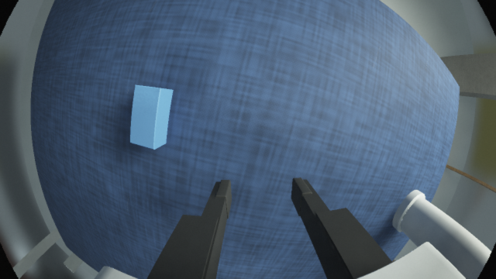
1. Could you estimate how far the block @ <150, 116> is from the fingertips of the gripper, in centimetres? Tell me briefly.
Around 12.5 centimetres to the block @ <150, 116>.
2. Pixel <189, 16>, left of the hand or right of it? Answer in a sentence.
It's left for pixel <189, 16>.
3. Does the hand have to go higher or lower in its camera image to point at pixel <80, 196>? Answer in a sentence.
That's a move down.
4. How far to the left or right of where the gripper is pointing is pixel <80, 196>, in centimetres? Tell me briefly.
Roughly 34.9 centimetres left for pixel <80, 196>.
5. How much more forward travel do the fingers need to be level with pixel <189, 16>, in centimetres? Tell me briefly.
Something like 3.5 centimetres.
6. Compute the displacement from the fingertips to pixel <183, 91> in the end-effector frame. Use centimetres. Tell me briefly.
8.1 centimetres left, 9.1 centimetres up and 3.8 centimetres forward.
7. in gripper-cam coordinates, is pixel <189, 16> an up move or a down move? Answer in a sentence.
It's up.
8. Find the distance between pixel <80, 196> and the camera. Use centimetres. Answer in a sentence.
I'd estimate 19.9 centimetres.
